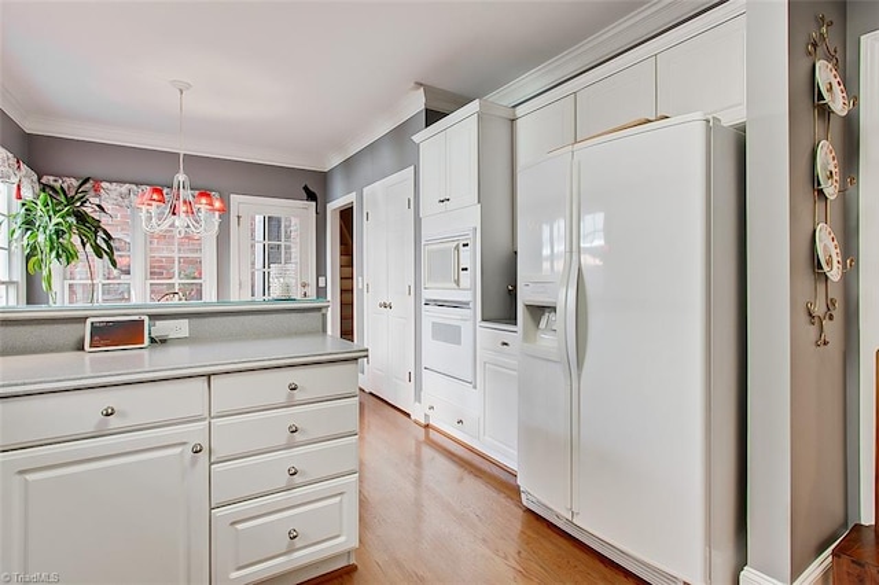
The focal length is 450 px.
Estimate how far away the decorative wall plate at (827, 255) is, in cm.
160.2
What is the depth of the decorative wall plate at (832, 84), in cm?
160.5
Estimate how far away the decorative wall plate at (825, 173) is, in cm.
158.8
